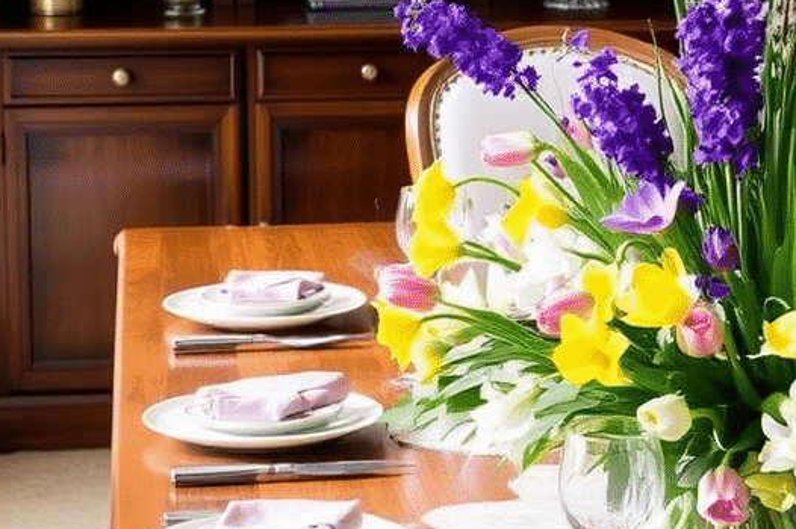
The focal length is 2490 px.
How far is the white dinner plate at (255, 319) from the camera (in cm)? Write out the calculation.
Opposite edges: (163, 308), (364, 305)
Actual size across the view ≈ 24.3 cm
Size in pixels = sqrt((364 - 163)^2 + (308 - 305)^2) = 201 px
Depth = focal length * actual size / size in pixels = 2490 * 24.3 / 201 = 301.0 cm
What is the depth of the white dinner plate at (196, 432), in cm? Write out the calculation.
Opposite edges: (144, 425), (381, 418)
Actual size across the view ≈ 23.8 cm
Size in pixels = sqrt((381 - 144)^2 + (425 - 418)^2) = 237 px
Depth = focal length * actual size / size in pixels = 2490 * 23.8 / 237 = 250.1 cm
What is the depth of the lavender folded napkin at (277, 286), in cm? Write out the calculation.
Opposite edges: (219, 288), (323, 288)
Actual size across the view ≈ 12.9 cm
Size in pixels = 323 - 219 = 104 px
Depth = focal length * actual size / size in pixels = 2490 * 12.9 / 104 = 308.9 cm
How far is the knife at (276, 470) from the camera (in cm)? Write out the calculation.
Opposite edges: (170, 476), (408, 467)
Actual size across the view ≈ 23.0 cm
Size in pixels = sqrt((408 - 170)^2 + (476 - 467)^2) = 238 px
Depth = focal length * actual size / size in pixels = 2490 * 23.0 / 238 = 240.6 cm
